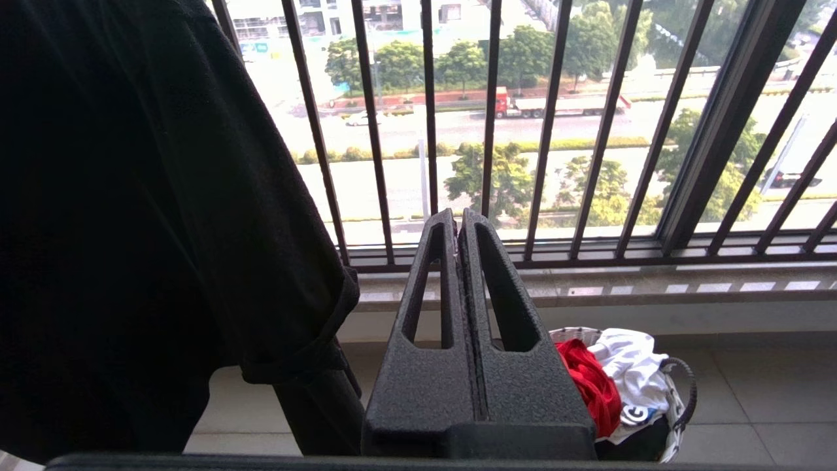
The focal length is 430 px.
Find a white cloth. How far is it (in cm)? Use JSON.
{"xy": [623, 348], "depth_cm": 91.1}
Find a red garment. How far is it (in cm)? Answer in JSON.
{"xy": [597, 386], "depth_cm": 80.7}
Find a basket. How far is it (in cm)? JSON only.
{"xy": [678, 414], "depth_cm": 81.8}
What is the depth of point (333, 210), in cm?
105.4
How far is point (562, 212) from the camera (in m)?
1.106
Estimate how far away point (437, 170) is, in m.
1.010
